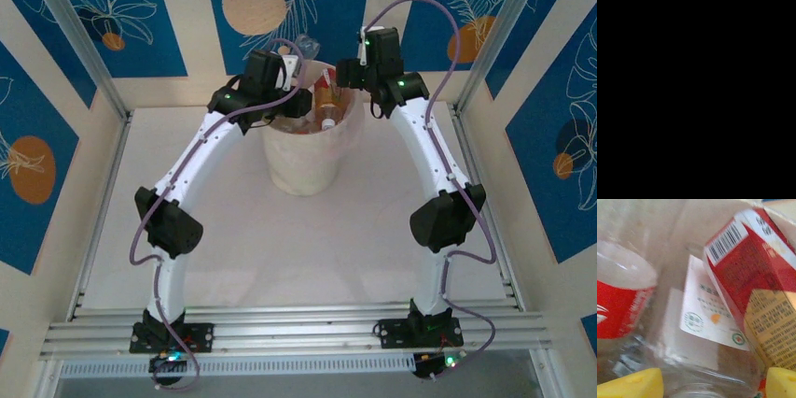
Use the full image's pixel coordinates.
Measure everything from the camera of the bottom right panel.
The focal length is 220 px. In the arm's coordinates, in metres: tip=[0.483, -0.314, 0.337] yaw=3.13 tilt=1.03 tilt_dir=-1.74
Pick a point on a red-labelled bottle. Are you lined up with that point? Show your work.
Red-labelled bottle: at (599, 303)
Spot straight below the gripper: (692, 397)
Gap right in the image: about -0.065 m
Gap up in the image: about 0.049 m
Image right, in the arm's axes = (cos(yaw), sin(yaw)) = (cos(3.13), sin(3.13)) = (-1.000, 0.012)
Image up, in the arm's axes = (-sin(yaw), cos(yaw)) = (-0.012, -1.000)
Move = gap right * image right + gap up * image up = -0.065 * (-1.000, 0.012) + 0.049 * (-0.012, -1.000) = (0.064, -0.050) m
Goal = tip + move = (0.483, -0.314) + (0.064, -0.050) = (0.547, -0.364) m
Length of the move = sqrt(0.064^2 + (-0.050)^2) = 0.081 m
Lined up (within 0.02 m)? 0.081 >= 0.02, so no
